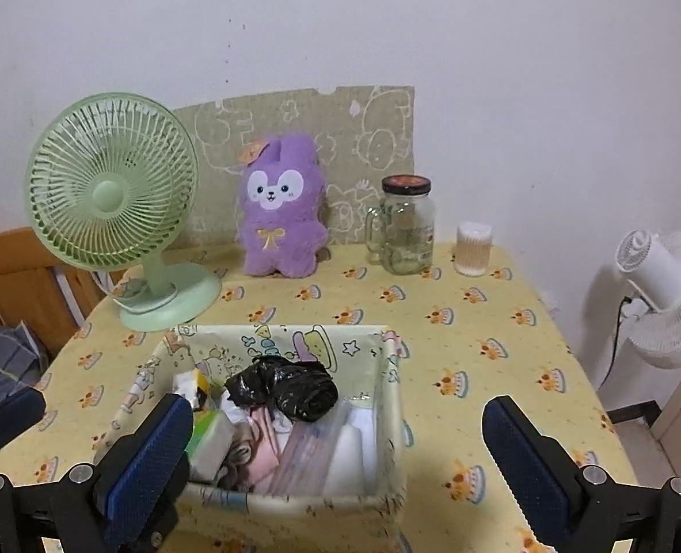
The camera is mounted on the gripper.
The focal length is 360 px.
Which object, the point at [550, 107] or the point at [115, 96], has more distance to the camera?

point at [550, 107]

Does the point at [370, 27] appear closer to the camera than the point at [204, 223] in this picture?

Yes

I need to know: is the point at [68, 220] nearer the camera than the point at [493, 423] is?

No

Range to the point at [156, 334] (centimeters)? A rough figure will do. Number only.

45

